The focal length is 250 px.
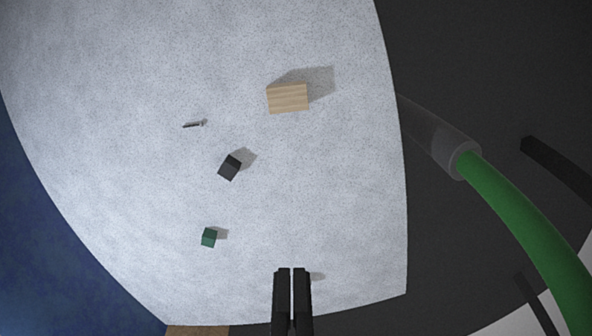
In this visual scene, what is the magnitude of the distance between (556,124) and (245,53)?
2.192 metres

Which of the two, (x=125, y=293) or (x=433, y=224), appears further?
(x=433, y=224)

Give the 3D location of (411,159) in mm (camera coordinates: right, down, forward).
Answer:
(623, -44, 1238)

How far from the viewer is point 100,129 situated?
388 mm

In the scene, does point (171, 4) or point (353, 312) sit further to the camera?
point (353, 312)

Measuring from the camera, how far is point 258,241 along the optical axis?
0.524 meters

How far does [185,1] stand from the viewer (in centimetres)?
29.6

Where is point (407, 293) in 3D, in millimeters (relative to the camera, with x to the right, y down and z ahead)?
(1010, 1129, 1881)

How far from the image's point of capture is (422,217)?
1.439 m

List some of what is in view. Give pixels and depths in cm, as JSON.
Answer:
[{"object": "block", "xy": [287, 97], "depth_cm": 34.4}, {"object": "bolt", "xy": [199, 124], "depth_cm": 38.5}, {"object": "cube", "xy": [229, 168], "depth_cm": 40.3}]

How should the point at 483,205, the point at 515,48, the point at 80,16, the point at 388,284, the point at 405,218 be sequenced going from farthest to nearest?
the point at 483,205 → the point at 515,48 → the point at 388,284 → the point at 405,218 → the point at 80,16

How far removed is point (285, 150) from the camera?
1.384ft

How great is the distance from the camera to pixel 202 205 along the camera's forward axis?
476mm

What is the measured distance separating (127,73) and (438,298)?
111.19 inches

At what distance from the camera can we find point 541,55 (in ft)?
2.937

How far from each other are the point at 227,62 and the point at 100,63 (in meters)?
0.258

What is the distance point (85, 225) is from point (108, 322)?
33.0cm

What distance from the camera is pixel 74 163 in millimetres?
422
